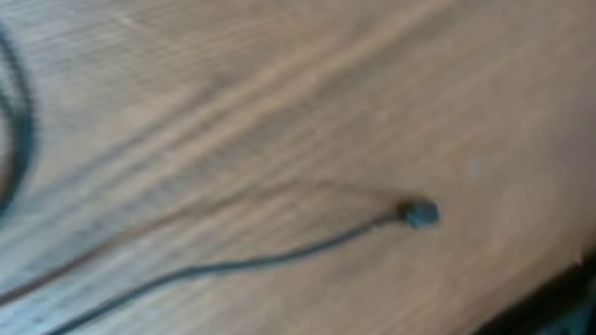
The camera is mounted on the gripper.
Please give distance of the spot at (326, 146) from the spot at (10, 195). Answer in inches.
The distance is about 5.5 in.
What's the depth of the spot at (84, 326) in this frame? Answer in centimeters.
Looks like 22.7 cm.
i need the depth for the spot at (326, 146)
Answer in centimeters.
Roughly 28.0 cm from the viewpoint.
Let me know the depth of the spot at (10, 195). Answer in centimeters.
It's about 19.5 cm away.
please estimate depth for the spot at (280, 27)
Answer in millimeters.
Approximately 250 mm.
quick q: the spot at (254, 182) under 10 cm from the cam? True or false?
false
